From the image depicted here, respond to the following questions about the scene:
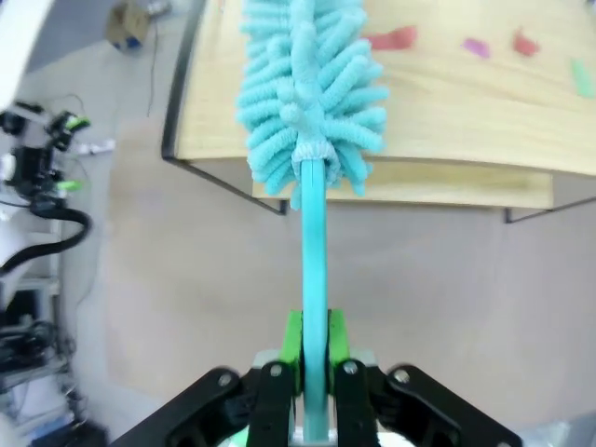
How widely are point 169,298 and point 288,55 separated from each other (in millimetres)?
576

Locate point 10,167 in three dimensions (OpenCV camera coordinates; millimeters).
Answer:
(-431, -96, 367)

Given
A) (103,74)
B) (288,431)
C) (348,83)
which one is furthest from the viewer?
(103,74)

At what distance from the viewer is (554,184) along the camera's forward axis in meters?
0.485

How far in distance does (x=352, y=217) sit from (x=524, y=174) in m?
0.286

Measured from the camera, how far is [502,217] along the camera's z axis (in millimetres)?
504

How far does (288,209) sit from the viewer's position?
578 mm

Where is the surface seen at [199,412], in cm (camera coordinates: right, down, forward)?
(-2.9, 5.3, 8.6)

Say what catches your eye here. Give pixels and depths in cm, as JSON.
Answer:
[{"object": "teal duster", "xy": [307, 92], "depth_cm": 12.5}]

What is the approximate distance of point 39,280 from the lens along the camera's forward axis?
5.234ft

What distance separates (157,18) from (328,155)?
2.320 m

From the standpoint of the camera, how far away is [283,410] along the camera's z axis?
3.37 inches

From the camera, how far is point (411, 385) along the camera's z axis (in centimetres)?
9.2

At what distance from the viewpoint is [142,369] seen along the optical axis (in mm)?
617

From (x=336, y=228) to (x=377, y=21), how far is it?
1.227ft

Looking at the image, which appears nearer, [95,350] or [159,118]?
[159,118]

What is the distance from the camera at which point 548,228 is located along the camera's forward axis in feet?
1.589

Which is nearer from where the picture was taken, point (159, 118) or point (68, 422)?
point (159, 118)
